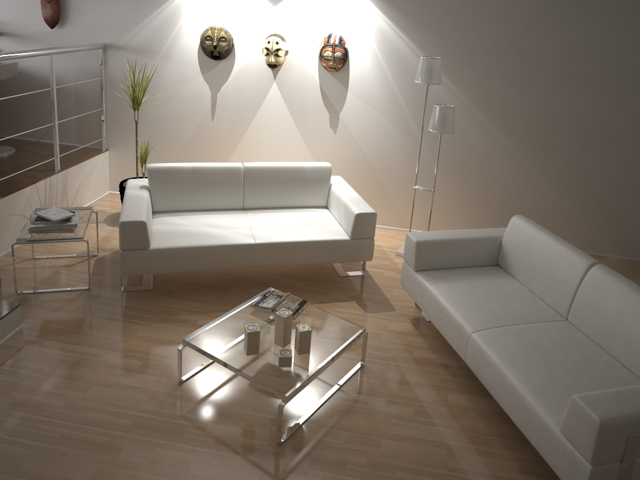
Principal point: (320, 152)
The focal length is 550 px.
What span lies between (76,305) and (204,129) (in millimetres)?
2157

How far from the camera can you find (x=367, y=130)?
501 cm

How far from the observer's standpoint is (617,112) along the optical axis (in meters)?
4.61

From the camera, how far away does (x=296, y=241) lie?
386cm

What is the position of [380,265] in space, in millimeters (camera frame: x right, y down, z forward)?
(488, 913, 4428)

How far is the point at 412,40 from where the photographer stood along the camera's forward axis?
15.6ft

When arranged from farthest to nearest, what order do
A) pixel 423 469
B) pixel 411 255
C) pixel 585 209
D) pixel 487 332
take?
pixel 585 209 > pixel 411 255 > pixel 487 332 > pixel 423 469

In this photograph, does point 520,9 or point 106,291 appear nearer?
point 106,291

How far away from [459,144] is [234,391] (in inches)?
116

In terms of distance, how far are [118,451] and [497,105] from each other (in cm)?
379

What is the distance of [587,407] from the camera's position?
6.88 feet

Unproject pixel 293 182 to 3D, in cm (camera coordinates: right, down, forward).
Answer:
(-21, 24, 441)

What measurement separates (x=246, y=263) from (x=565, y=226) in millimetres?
2943

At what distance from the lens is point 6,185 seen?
431 centimetres

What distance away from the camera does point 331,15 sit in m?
4.81

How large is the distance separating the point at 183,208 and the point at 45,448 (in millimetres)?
1973

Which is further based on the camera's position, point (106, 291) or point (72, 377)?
point (106, 291)

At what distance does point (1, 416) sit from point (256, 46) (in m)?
3.39

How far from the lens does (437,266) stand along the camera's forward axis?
3564mm

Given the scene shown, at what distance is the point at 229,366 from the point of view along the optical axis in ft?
8.85

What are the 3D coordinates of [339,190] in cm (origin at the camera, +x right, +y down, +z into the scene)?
(16, 30, 437)

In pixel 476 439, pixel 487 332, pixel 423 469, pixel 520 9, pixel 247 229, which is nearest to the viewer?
pixel 423 469
